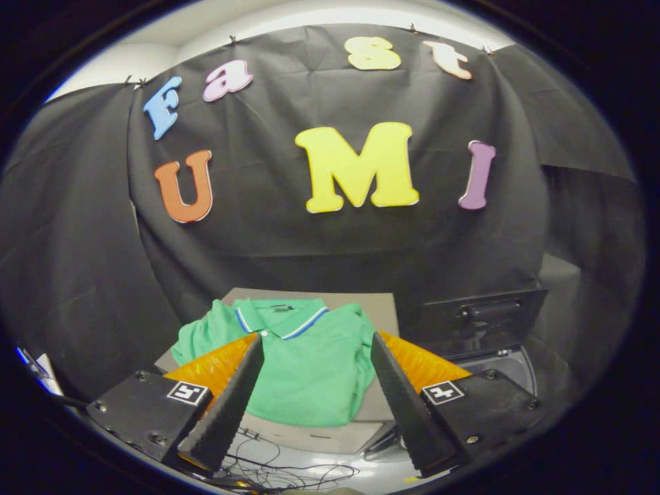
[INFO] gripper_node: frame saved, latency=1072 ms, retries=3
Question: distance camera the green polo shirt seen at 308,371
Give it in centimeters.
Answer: 22.2 cm

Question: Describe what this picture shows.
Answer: Two gripper fingers are in front of a green polo shirt on a flat board, with colourful letters on a black cloth backdrop.

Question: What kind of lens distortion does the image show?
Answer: It has a strong fisheye look, with a rounded view and dark corners.

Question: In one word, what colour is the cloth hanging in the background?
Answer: Black

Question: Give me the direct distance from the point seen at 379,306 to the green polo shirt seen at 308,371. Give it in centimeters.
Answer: 21.8 cm

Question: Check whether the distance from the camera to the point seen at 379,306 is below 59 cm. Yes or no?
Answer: yes

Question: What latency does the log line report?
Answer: 1072 ms

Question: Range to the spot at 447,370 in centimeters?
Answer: 8.4 cm

